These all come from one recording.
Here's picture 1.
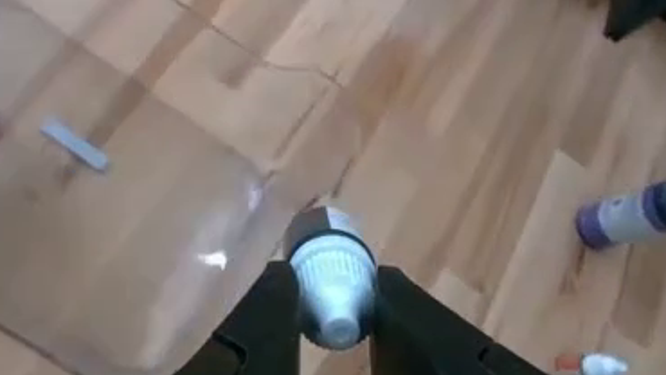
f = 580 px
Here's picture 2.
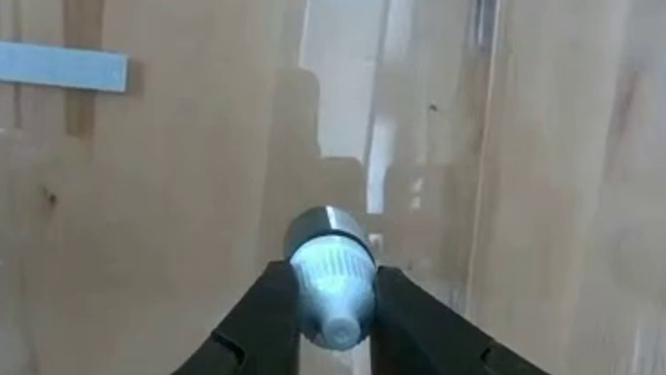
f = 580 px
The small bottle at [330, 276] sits ten centimetres from the camera.
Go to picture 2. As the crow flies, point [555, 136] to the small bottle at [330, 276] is nine centimetres.
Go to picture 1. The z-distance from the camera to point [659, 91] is fifty-four centimetres.
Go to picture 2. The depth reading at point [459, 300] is sixteen centimetres.
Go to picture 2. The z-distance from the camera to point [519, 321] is seventeen centimetres.
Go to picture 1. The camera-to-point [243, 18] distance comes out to thirty-nine centimetres.
